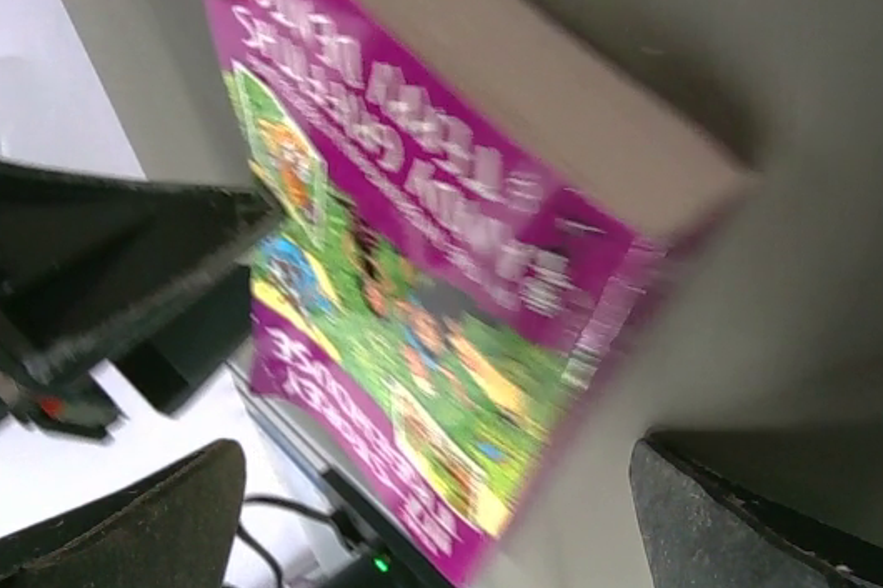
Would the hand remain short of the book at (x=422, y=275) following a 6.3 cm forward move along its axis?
No.
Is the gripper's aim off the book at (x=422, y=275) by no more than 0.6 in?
No.
